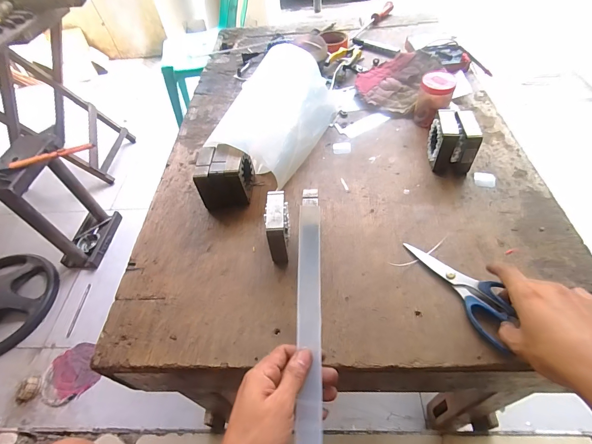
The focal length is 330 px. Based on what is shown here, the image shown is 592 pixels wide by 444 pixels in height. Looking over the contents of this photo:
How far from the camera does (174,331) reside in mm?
419

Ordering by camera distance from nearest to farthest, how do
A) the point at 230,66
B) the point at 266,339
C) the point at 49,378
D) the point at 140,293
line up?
the point at 266,339, the point at 140,293, the point at 230,66, the point at 49,378

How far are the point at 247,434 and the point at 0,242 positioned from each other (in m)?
1.739

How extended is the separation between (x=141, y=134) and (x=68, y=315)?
1.019m

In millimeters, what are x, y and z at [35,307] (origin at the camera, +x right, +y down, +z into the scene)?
(-965, 316, 1208)

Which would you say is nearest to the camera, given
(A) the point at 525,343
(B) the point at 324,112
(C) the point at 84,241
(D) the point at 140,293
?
(A) the point at 525,343

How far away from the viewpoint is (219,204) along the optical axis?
0.520m

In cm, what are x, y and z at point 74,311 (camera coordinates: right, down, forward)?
(-81.2, 33.0, 120.0)

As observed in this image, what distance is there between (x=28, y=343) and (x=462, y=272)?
4.694 feet

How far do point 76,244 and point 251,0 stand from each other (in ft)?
6.218

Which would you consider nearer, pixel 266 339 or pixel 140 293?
pixel 266 339

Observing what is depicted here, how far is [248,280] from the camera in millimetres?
452

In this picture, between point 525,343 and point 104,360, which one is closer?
point 525,343

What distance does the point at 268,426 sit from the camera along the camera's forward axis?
292mm

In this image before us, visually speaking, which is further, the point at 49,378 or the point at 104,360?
the point at 49,378

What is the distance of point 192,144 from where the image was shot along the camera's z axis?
649mm

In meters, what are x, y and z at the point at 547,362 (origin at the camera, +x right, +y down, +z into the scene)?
(0.212, 0.118, 0.275)

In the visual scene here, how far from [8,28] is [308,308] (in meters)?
1.311

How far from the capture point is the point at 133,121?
186.0 centimetres

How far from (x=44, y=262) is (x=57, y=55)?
2.915 feet

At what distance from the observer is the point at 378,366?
1.213 feet

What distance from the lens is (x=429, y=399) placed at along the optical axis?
89.6 cm

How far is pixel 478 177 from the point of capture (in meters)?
0.533
